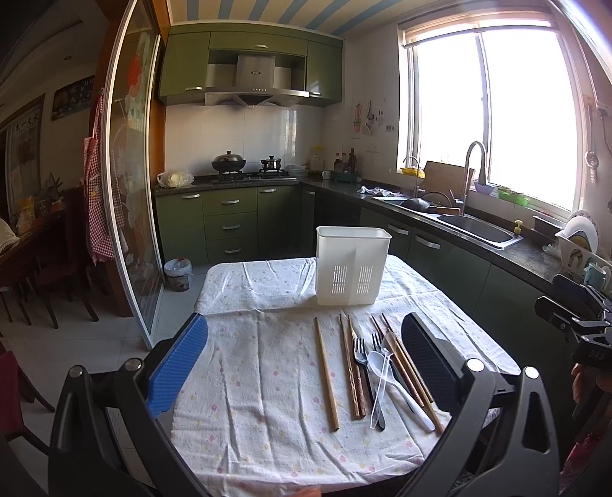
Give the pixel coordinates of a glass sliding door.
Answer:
(132, 214)

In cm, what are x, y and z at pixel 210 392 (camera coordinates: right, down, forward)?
(-13.6, 20.6, 27.6)

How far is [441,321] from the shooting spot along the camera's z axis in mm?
434

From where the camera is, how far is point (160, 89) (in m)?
1.385

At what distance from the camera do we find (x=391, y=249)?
1111 mm

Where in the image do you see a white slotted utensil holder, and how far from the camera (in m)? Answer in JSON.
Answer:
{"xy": [353, 266], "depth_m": 0.459}

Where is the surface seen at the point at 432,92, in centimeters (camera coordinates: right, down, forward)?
(97.5, -120.0, 128.5)

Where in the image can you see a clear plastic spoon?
[383, 379]

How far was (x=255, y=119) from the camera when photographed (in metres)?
2.170

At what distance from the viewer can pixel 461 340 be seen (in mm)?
373

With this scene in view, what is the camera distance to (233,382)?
0.989ft

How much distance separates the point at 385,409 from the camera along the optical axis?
260 millimetres

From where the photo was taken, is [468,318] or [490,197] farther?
[490,197]

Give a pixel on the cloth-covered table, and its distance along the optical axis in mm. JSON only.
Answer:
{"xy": [249, 382], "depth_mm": 303}

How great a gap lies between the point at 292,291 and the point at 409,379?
1.089 feet

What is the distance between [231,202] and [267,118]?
3.549ft

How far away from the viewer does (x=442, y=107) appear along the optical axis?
4.139ft

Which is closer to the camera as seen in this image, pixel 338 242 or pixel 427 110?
pixel 338 242

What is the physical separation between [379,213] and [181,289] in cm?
159.6

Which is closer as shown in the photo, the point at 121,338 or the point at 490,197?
the point at 490,197

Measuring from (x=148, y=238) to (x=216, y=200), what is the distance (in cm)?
64.3
